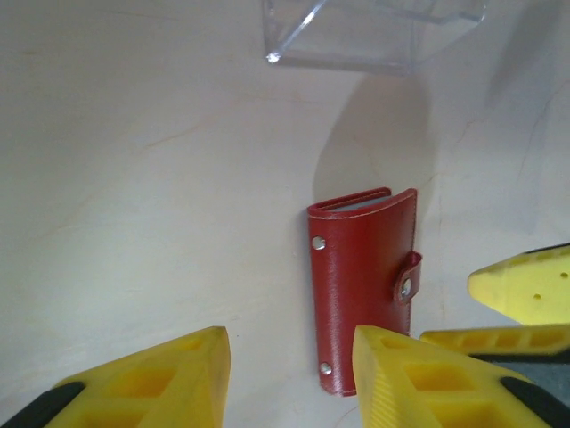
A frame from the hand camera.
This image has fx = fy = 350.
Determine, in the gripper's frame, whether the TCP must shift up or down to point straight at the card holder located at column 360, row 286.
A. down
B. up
A. down
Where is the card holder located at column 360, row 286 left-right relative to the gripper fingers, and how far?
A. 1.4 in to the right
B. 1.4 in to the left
A. 1.4 in to the right
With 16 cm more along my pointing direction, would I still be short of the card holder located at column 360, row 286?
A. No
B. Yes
A. No
